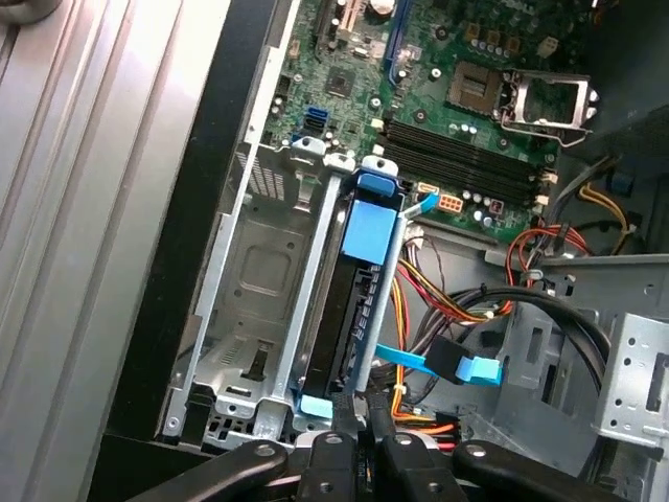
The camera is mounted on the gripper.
From the lens, the spot at pixel (278, 345) is about 13.1 in away.
Measured in 3D, the distance from the spot at pixel (278, 345) to the disk at (347, 307) is 6.1 in.
The spot at pixel (245, 328) is at a depth of 13.2 in.
From the lens, the disk at (347, 307) is about 7.6 in away.
The camera depth at the spot at pixel (351, 334) is 7.6 in.
The range from the camera to the spot at pixel (155, 55) is 13.4 in.
